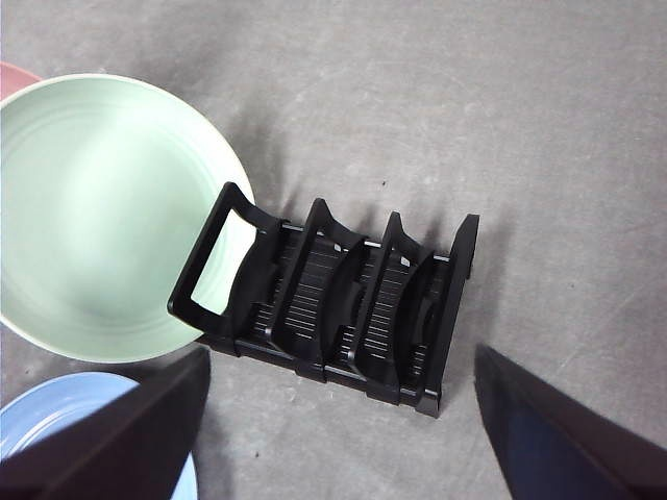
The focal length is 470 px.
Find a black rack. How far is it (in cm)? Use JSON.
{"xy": [329, 304], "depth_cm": 34.4}
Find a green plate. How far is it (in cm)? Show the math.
Location: (117, 171)
Endpoints: (126, 78), (126, 360)
Apparent span = 360 - 78 = 282 px
Physical span ≈ 19.5 cm
Depth = focal length · physical span / apparent span = 470 · 19.5 / 282 = 32.5 cm
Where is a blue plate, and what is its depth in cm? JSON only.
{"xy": [64, 400], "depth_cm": 36.8}
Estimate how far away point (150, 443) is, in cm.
9.1
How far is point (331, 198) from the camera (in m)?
0.415
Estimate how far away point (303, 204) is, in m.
0.417
